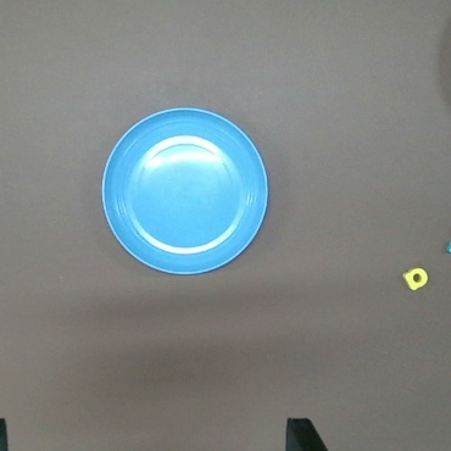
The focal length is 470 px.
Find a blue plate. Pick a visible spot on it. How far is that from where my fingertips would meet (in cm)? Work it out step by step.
Where the fingertips would meet: at (148, 429), depth ~ 16.4 cm
Blue plate: at (187, 190), depth ~ 58.3 cm
Forward = object depth - fingertip depth = 58.3 - 16.4 = 41.9 cm
Right of the fingertips ~ 2.1 cm
Down from the fingertips ~ -13.6 cm
Straight-line distance = sqrt(forward**2 + right**2 + down**2) = sqrt(41.9**2 + 2.1**2 + (-13.6)**2) = 44.1 cm
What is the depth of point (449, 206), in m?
0.579
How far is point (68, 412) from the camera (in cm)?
63.2
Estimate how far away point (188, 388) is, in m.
0.621
